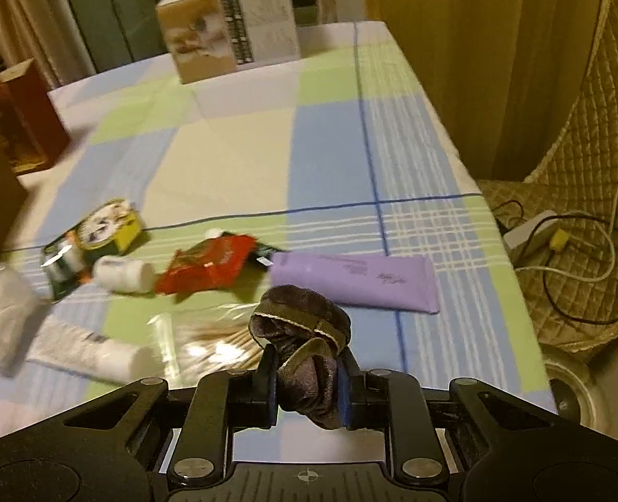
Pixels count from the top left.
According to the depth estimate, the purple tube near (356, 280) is nine inches from the camera.
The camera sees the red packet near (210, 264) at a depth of ten inches.
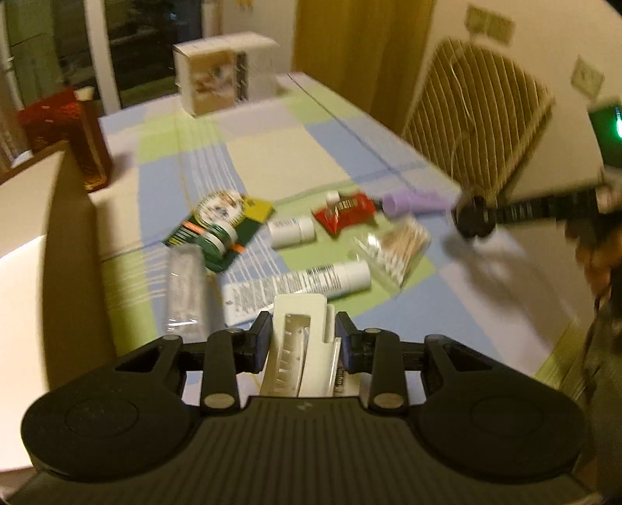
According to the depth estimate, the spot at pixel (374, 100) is thirty-three inches from the camera.
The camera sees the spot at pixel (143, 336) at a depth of nine inches.
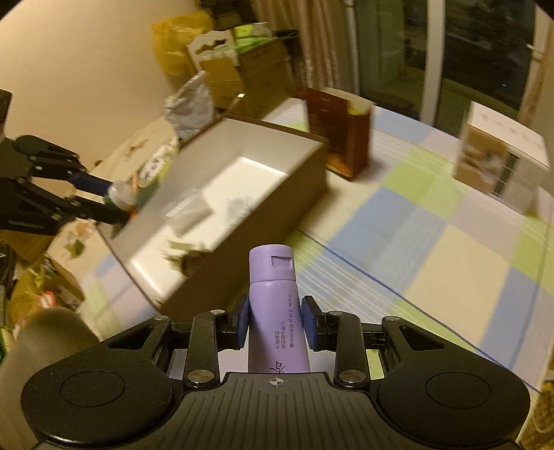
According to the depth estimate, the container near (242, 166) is twenty inches from the camera.
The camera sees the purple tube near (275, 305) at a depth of five inches.
